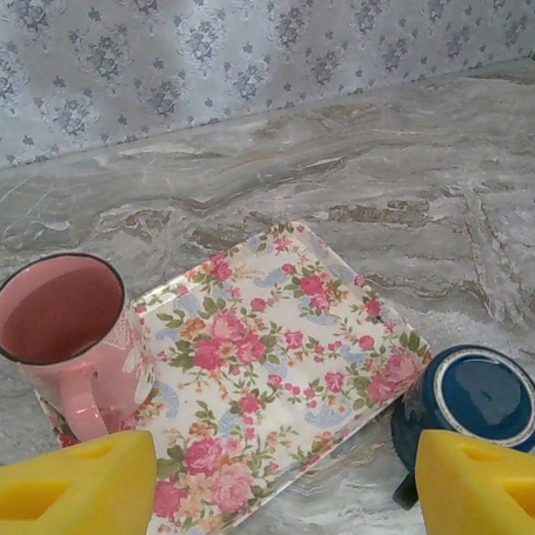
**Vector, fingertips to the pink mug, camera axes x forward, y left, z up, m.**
(0.257, 0.165, 0.007)

